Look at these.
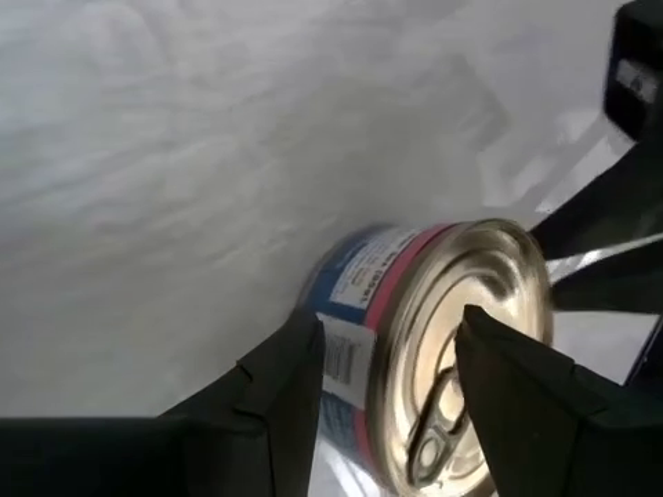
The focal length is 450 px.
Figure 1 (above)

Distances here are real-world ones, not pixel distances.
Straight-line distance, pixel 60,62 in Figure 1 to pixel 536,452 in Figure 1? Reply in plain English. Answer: Going straight from pixel 60,62 in Figure 1 to pixel 536,452 in Figure 1 covers 11.3 cm.
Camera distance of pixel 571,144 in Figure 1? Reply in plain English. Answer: The range from the camera to pixel 571,144 in Figure 1 is 24.7 cm.
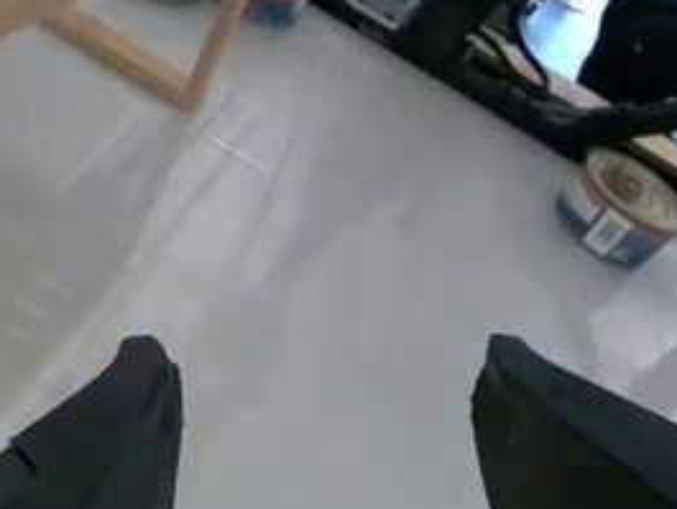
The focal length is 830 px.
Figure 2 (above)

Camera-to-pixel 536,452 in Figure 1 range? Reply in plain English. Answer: Relative to the camera, pixel 536,452 in Figure 1 sits at a depth of 6.7 cm.
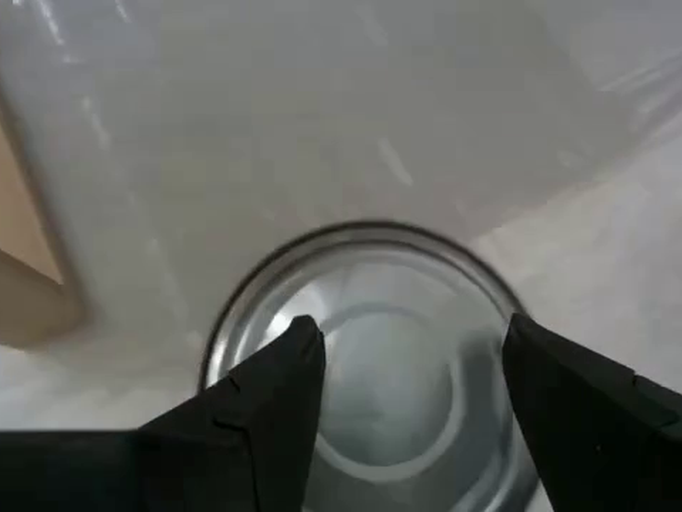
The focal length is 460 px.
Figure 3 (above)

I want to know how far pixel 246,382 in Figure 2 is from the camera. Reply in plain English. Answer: Pixel 246,382 in Figure 2 has a depth from the camera of 37.5 cm.
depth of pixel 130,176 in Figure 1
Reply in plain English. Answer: Along the camera's viewing axis, pixel 130,176 in Figure 1 is 10.2 cm out.
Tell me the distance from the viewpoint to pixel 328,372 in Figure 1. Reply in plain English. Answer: The camera sees pixel 328,372 in Figure 1 at a depth of 11.5 cm.
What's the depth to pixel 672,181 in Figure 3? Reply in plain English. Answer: The camera depth at pixel 672,181 in Figure 3 is 17.2 cm.
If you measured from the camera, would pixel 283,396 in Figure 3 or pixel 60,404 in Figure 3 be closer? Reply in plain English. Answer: Between pixel 283,396 in Figure 3 and pixel 60,404 in Figure 3, the lens is nearest to pixel 283,396 in Figure 3.
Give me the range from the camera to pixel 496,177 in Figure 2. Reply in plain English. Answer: The camera is separated from pixel 496,177 in Figure 2 by 63.2 cm.
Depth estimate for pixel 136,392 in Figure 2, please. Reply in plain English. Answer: Pixel 136,392 in Figure 2 has a depth from the camera of 8.5 cm.
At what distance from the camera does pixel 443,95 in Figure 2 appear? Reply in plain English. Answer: Seen from the camera, pixel 443,95 in Figure 2 lies at a depth of 69.3 cm.
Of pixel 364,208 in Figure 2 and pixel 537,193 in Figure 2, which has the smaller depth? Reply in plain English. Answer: Measured from the camera, the closer of pixel 364,208 in Figure 2 and pixel 537,193 in Figure 2 is pixel 364,208 in Figure 2.
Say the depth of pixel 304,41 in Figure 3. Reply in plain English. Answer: In camera coordinates, pixel 304,41 in Figure 3 has a depth of 18.1 cm.
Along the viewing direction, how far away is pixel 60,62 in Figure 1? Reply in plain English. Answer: From where the picture was taken, pixel 60,62 in Figure 1 is about 9.1 cm away.
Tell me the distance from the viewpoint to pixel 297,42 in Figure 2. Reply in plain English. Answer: From where the picture was taken, pixel 297,42 in Figure 2 is about 64.5 cm away.
